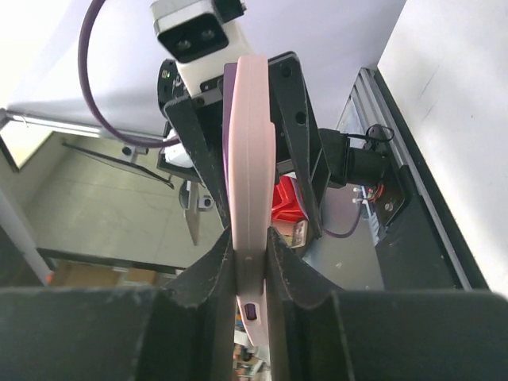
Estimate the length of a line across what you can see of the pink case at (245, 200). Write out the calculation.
True size ≈ 1.3 cm
Edges: (229, 200), (271, 200)
Size in pixels = 271 - 229 = 42 px
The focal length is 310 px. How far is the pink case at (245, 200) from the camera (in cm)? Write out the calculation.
Distance = focal length × true size / size in pixels = 310 × 1.3 / 42 = 9.6 cm
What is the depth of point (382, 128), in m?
0.546
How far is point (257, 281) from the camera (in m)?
0.121
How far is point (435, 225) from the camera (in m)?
0.383
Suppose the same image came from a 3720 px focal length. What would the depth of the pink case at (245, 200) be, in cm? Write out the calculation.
Distance = focal length × true size / size in pixels = 3720 × 1.3 / 42 = 115.1 cm
